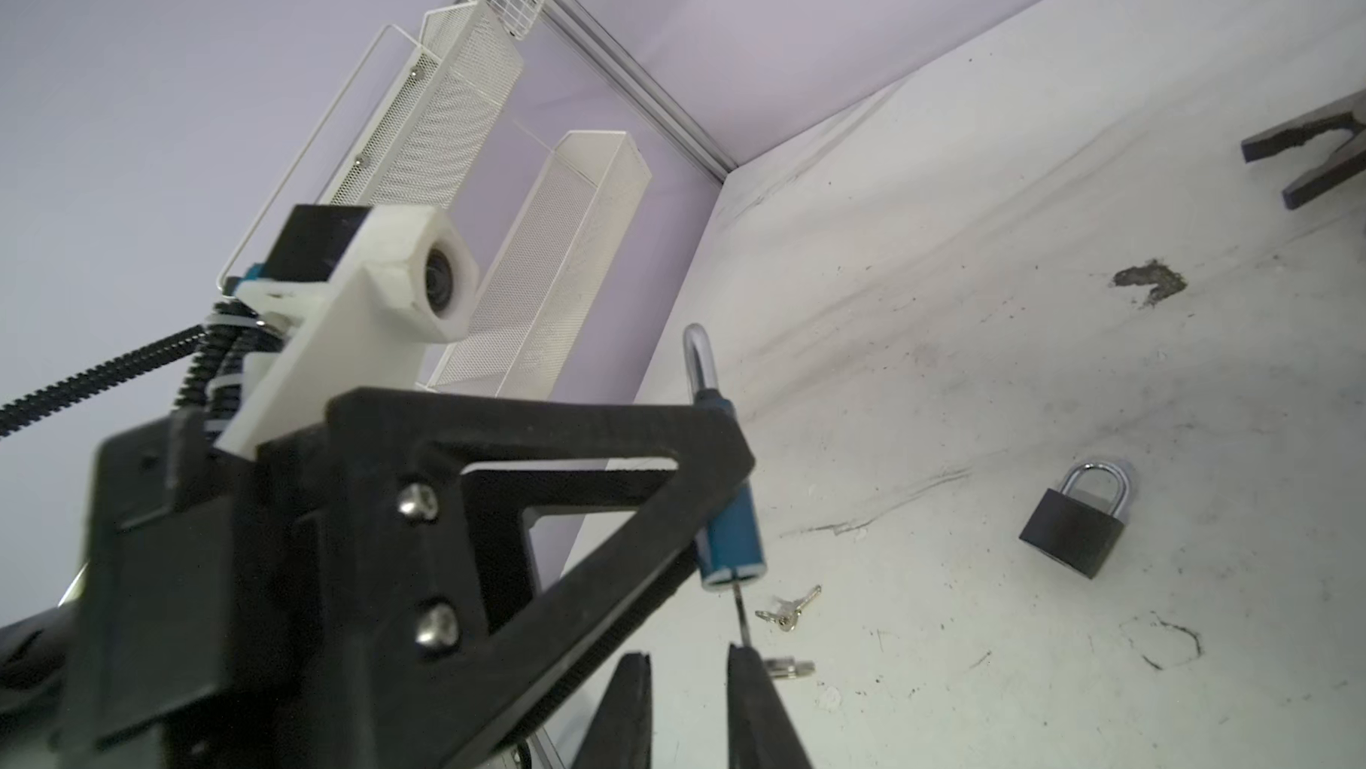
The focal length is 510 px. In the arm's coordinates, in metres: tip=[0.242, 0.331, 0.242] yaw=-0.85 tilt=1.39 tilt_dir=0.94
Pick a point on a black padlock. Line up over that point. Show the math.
Black padlock: pixel (1075, 532)
Going straight down, the gripper lands at: (677, 673)
Gap right in the image ≈ 0.037 m
Gap up in the image ≈ 0.092 m
Image right, in the arm's axes = (cos(yaw), sin(yaw)) = (cos(-0.85), sin(-0.85)) = (0.660, -0.751)
Image up, in the arm's axes = (-sin(yaw), cos(yaw)) = (0.751, 0.660)
Move = gap right * image right + gap up * image up = 0.037 * (0.660, -0.751) + 0.092 * (0.751, 0.660) = (0.094, 0.033) m
Goal = tip + move = (0.242, 0.331) + (0.094, 0.033) = (0.336, 0.364) m
Length of the move = sqrt(0.094^2 + 0.033^2) = 0.100 m
Lined up already (within 0.02 m)? 0.100 >= 0.02, so no
